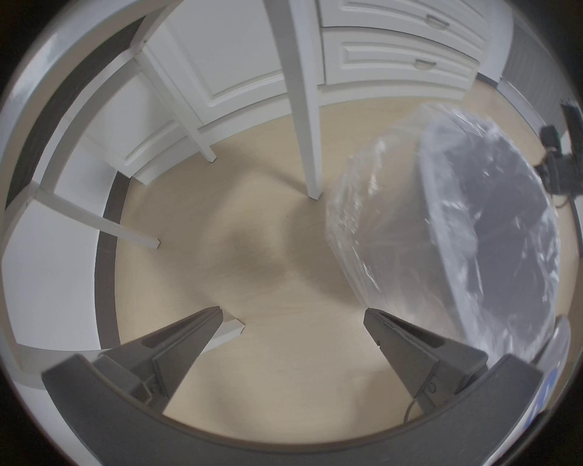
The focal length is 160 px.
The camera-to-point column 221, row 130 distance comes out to 45.1 cm.
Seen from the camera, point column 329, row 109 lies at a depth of 44.2 cm.
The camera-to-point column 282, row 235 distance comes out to 33.5 cm.
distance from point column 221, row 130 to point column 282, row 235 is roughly 43.2 cm
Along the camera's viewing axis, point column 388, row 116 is 39.2 cm out.
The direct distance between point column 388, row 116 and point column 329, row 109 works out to 20.3 cm.
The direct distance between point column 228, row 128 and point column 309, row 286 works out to 54.5 cm.
